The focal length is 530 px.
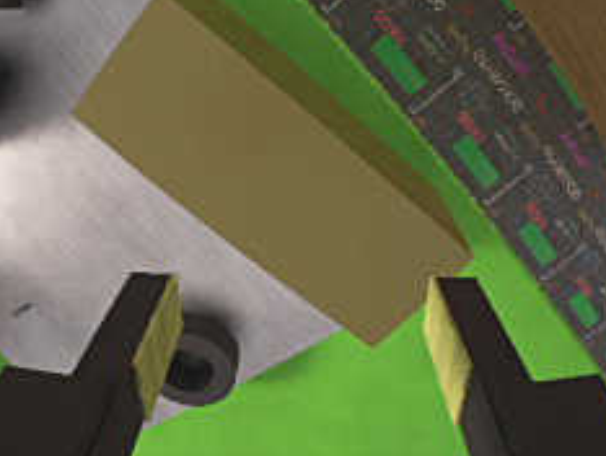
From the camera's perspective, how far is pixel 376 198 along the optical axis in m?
0.18

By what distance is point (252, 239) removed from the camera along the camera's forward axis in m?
0.19

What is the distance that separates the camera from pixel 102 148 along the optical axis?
24.8 cm

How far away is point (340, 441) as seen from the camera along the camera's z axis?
1.087ft

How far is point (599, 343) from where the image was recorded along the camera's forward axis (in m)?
1.40

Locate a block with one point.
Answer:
[273,164]

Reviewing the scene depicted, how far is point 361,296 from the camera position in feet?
0.65

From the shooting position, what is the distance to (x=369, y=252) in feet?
0.62

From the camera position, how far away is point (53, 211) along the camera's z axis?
264 mm
